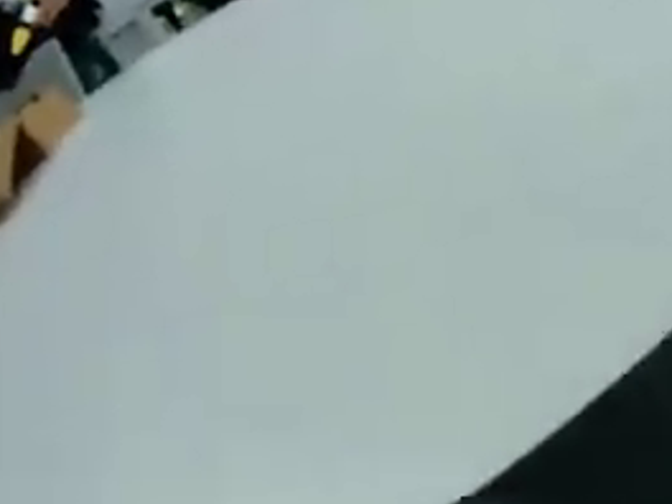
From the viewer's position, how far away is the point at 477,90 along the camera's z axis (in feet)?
1.004

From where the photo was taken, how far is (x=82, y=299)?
1.242ft

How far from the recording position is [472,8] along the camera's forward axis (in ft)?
1.314

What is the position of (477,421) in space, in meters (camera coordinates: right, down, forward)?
(0.046, 0.054, 0.166)

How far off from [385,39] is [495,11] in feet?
0.303

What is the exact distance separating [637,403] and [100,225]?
441 millimetres

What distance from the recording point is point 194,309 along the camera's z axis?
290mm

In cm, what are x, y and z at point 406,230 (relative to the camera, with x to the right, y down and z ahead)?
(3.2, -1.0, 24.8)

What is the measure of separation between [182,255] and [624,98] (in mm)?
274

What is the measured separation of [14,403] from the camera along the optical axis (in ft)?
1.117

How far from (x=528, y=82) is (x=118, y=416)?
0.958ft

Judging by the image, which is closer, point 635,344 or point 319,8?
point 635,344

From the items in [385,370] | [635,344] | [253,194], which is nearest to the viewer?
[635,344]

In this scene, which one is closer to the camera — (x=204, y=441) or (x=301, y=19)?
(x=204, y=441)

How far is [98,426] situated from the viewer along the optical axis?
266 millimetres

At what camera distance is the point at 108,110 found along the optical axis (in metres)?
0.782

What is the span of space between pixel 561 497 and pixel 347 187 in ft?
0.659

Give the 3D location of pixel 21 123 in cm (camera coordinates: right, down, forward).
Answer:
(-49.1, -22.7, 73.9)

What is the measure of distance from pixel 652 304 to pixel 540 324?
0.041 m

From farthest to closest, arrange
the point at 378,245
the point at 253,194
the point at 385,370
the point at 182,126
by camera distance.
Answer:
the point at 182,126
the point at 253,194
the point at 378,245
the point at 385,370

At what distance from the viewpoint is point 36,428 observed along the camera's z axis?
302mm

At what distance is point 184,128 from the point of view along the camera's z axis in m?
0.503

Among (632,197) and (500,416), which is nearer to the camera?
(500,416)
